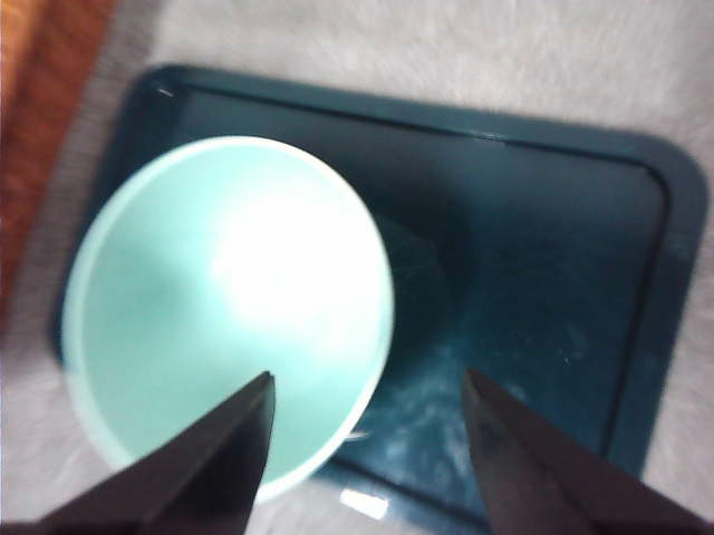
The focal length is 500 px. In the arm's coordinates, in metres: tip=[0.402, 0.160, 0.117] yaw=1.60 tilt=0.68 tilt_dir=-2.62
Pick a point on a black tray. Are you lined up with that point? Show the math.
Black tray: at (541, 239)
Going straight down, the gripper lands at: (439, 383)
Gap right in the picture ~ 0.041 m
Gap up in the picture ~ 0.055 m
Picture right, in the arm's axes = (cos(yaw), sin(yaw)) = (cos(1.60), sin(1.60)) = (-0.029, 1.000)
Picture up, in the arm's axes = (-sin(yaw), cos(yaw)) = (-1.000, -0.029)
Move = gap right * picture right + gap up * picture up = 0.041 * (-0.029, 1.000) + 0.055 * (-1.000, -0.029) = (-0.056, 0.039) m
Goal = tip + move = (0.402, 0.160) + (-0.056, 0.039) = (0.346, 0.199) m
Distance to move = sqrt((-0.056)**2 + 0.039**2) = 0.068 m
Lined up (within 0.02 m)? 0.068 >= 0.02, so no
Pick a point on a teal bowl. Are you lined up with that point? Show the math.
Teal bowl: at (231, 264)
Going straight down, the gripper lands at: (439, 383)
Gap right in the picture ~ -0.092 m
Gap up in the picture ~ 0.051 m
Picture right, in the arm's axes = (cos(yaw), sin(yaw)) = (cos(1.60), sin(1.60)) = (-0.029, 1.000)
Picture up, in the arm's axes = (-sin(yaw), cos(yaw)) = (-1.000, -0.029)
Move = gap right * picture right + gap up * picture up = -0.092 * (-0.029, 1.000) + 0.051 * (-1.000, -0.029) = (-0.048, -0.093) m
Goal = tip + move = (0.402, 0.160) + (-0.048, -0.093) = (0.354, 0.067) m
Distance to move = sqrt((-0.048)**2 + (-0.093)**2) = 0.105 m
Lined up (within 0.02 m)? 0.105 >= 0.02, so no
